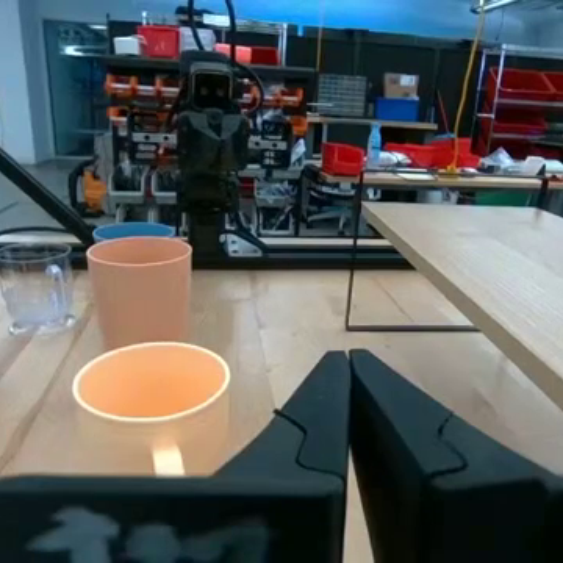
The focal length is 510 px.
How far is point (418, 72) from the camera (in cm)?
457.3
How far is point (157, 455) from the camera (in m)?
0.240
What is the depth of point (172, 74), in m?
2.286
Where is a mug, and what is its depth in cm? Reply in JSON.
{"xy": [149, 390], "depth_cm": 32.1}
